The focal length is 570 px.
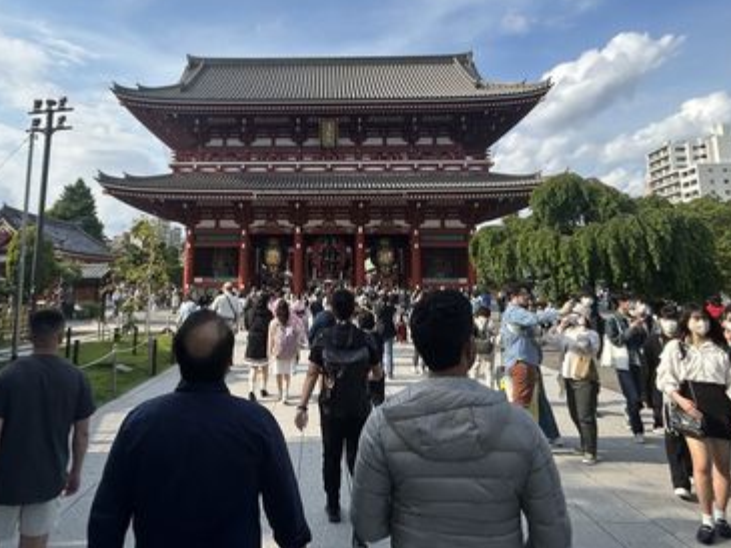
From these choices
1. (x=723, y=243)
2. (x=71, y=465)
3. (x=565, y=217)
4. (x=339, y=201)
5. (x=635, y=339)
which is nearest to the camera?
(x=71, y=465)

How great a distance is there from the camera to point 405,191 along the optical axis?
73.6ft

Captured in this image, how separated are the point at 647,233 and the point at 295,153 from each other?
14.6m

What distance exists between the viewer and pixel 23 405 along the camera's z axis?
2.88m

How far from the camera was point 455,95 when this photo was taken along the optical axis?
24.5 m

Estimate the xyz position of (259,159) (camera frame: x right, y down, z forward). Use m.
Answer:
(-4.78, -5.18, 24.68)

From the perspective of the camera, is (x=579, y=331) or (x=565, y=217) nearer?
(x=579, y=331)

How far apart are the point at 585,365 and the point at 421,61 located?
26.4 meters

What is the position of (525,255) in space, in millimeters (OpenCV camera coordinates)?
(4762, -691, 17988)

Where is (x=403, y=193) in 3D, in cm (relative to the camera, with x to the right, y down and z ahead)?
(141, -327, 2247)

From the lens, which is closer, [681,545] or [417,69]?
[681,545]

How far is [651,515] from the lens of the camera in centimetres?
560

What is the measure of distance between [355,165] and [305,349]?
1232cm

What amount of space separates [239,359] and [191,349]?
39.0 feet

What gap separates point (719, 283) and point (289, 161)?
52.9 ft

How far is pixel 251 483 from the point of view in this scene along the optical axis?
2.06 m

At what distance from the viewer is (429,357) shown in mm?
2232

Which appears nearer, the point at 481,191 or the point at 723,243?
the point at 481,191

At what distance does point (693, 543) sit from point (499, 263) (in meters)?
14.8

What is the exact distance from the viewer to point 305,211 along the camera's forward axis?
948 inches

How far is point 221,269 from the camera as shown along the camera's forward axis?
2416cm

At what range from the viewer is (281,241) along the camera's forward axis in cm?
2466

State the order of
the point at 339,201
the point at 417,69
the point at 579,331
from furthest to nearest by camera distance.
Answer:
the point at 417,69, the point at 339,201, the point at 579,331
